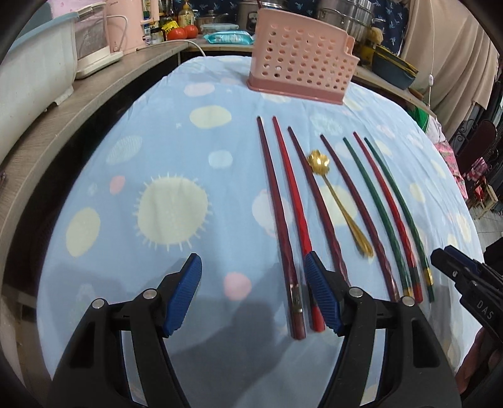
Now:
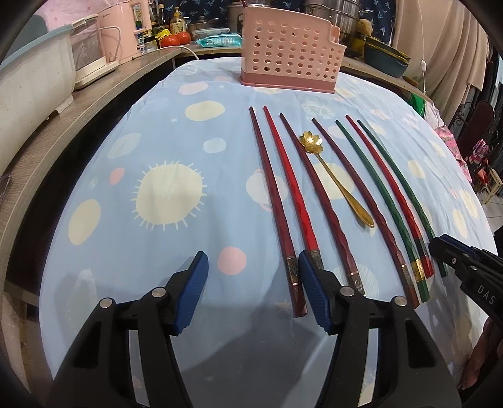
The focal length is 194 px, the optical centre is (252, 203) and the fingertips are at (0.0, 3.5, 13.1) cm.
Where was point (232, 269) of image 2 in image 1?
[237, 295]
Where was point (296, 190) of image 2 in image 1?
[301, 214]
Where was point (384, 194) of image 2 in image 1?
[385, 220]
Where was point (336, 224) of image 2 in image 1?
[338, 253]
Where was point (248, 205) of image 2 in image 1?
[253, 230]
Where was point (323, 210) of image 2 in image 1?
[326, 237]
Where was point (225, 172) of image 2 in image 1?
[231, 191]
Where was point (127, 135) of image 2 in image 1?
[128, 137]
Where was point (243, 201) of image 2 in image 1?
[249, 224]
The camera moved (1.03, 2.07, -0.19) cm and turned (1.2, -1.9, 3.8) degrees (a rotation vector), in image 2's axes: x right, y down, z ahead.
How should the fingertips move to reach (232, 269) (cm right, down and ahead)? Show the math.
Same point in image 1: (237, 295)
Lens distortion: too large to triangulate
Depth by eye ≈ 11.6 cm
Right of the camera ≈ -1.2 cm
Down from the camera ≈ 4.2 cm
Offset = (right, down, depth) - fingertips = (-1.2, 4.2, 11.6) - (0.0, 3.5, 13.1) = (-1.2, 0.7, -1.5) cm
If I closed now, would that point be between the fingertips? yes
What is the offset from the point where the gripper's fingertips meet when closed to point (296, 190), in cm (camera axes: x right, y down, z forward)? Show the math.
Same point in image 1: (301, 214)
Lens distortion: small
Corrected for the turn = (301, 214) rotated by (-1.2, 1.9, -3.8) degrees = (309, 215)
Shift in y = 215 - 190 = 25 px
Pixels from centre = 215 - 203 = 12 px
Depth = (focal length × move down - pixels from centre × move ahead) / shift = (194 × 2.07 - 12 × (-0.19)) / 25 = (401.58 - (-2.28)) / 25 = 403.86 / 25 = 16.2 cm
Right of the camera = (x - centre x) × depth / focal length = (296 - 252) × 16.2 / 194 = 3.7 cm
Down from the camera = (y - centre y) × depth / focal length = (190 - 203) × 16.2 / 194 = -1.1 cm
Offset = (right, down, depth) - fingertips = (3.7, -1.1, 16.2) - (0.0, 3.5, 13.1) = (3.7, -4.6, 3.1) cm
If I closed now, would that point be between the fingertips? no
